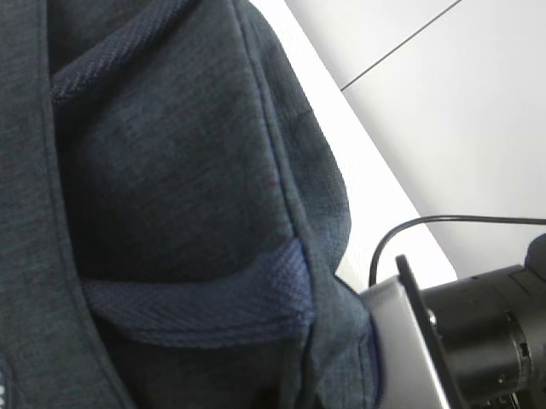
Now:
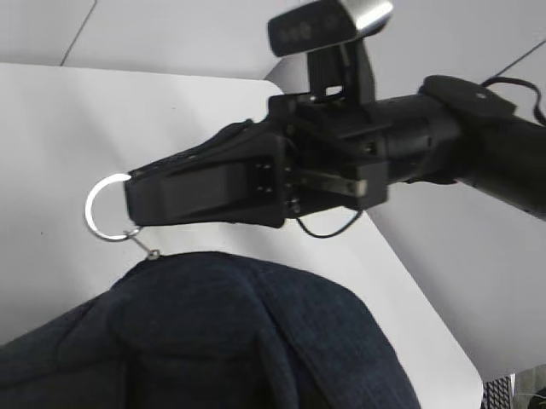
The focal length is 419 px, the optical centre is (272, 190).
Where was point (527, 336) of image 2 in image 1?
[501, 236]
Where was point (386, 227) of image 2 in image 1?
[374, 130]
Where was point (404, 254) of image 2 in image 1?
[390, 157]
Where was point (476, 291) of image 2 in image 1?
[456, 193]
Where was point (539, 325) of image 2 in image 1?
[514, 226]
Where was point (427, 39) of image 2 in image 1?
out of view
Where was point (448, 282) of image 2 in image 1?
[430, 185]
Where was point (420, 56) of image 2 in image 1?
out of view
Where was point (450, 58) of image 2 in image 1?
out of view
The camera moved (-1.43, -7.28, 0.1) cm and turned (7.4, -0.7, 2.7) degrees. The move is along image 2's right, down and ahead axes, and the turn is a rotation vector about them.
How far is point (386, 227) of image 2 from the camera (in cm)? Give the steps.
In image 1: (374, 130)
Lens distortion: small
With the camera's turn undone = (374, 130) rotated by (-7.4, 0.7, -2.7) degrees = (377, 180)
Shift in y = 180 − 227 = -47 px
Pixels from centre = 180 − 190 = -10 px
Depth = (focal length × move down − pixels from centre × move ahead) ÷ shift = (419 × (-7.28) − (-10) × 0.1) ÷ (-47) = (-3050.32 − (-1)) ÷ (-47) = -3049.32 ÷ (-47) = 64.9 cm
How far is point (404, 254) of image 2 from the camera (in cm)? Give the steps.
In image 1: (390, 157)
Lens distortion: small
With the camera's turn undone = (390, 157) rotated by (-7.4, 0.7, -2.7) degrees = (395, 206)
Shift in y = 206 − 254 = -48 px
Pixels from centre = 206 − 190 = 16 px
Depth = (focal length × move down − pixels from centre × move ahead) ÷ shift = (419 × (-7.28) − 16 × 0.1) ÷ (-48) = (-3050.32 − 1.6) ÷ (-48) = -3051.92 ÷ (-48) = 63.6 cm
